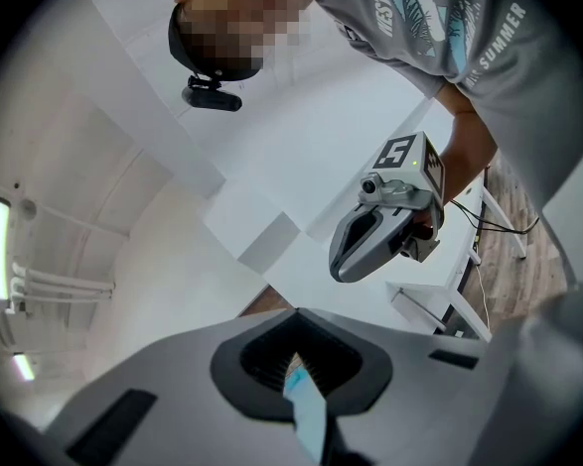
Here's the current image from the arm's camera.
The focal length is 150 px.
**Estimate the distance from the camera to the spot at pixel (368, 110).
(A) 0.644m
(B) 1.381m
(C) 0.140m
(D) 0.300m**
B

**How far off is the spot at pixel (297, 197) from whoever took this picture?
(A) 0.506m
(B) 1.100m**
B

**Who's farther from the camera here, the spot at pixel (324, 199) or the spot at pixel (299, 99)?
(A) the spot at pixel (299, 99)
(B) the spot at pixel (324, 199)**
A

**How far into the scene is the spot at pixel (322, 242), counting from the camera?
(A) 0.974m
(B) 0.508m
(C) 1.869m**
A

